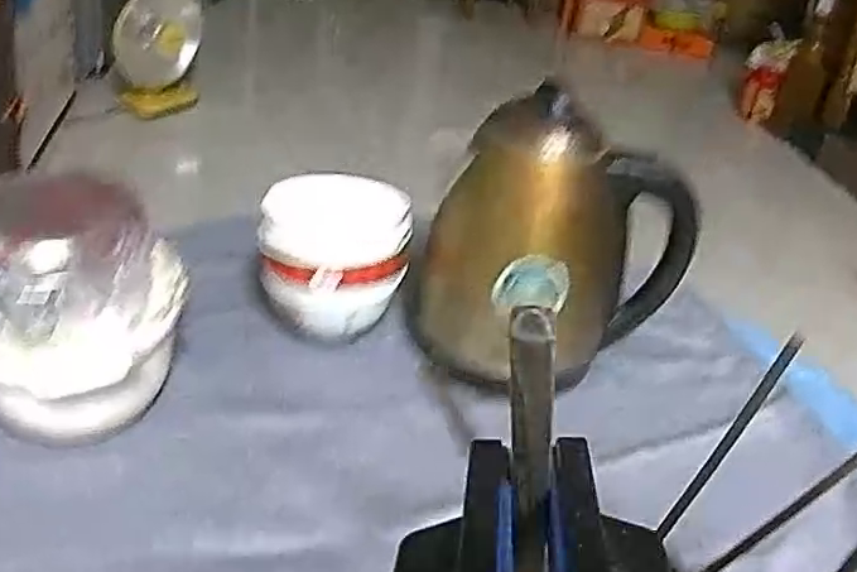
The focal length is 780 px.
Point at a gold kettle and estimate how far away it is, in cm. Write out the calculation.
Position in the image: (533, 220)
Edges: (456, 371), (619, 151)
Size in the image = √((619 - 456)² + (371 - 151)²) = 274 px
Physical size ≈ 21.0 cm
Depth = focal length · physical size / size in the image = 780 · 21.0 / 274 = 59.8 cm
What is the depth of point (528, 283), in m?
0.557
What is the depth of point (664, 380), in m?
0.665
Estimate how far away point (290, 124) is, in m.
2.550
